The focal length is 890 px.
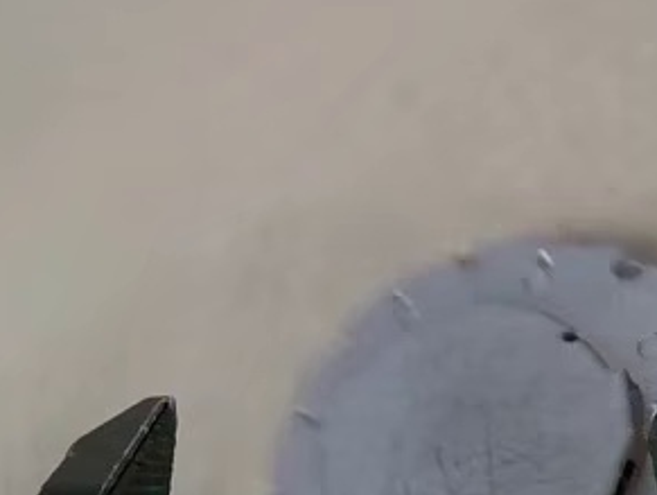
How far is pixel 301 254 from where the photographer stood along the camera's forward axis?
253mm

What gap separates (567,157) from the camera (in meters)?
0.199

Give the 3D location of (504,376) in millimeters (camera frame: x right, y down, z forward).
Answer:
(30, 22, 152)

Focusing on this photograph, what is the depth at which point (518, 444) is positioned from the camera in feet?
0.469

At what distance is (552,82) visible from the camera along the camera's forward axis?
21.6cm

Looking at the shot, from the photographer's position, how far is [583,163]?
19.4 centimetres

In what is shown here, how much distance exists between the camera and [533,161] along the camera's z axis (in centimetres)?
20.6

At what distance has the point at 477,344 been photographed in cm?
16.0

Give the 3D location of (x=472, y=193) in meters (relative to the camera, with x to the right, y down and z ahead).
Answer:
(0.034, -0.013, 0.215)

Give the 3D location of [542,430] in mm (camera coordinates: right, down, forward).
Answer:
(34, 29, 141)

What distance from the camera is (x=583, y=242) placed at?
18.1cm

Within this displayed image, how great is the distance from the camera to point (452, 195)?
0.219m

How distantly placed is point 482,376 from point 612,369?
0.075 ft

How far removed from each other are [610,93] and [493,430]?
90 millimetres

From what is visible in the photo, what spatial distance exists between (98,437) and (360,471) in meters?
0.081
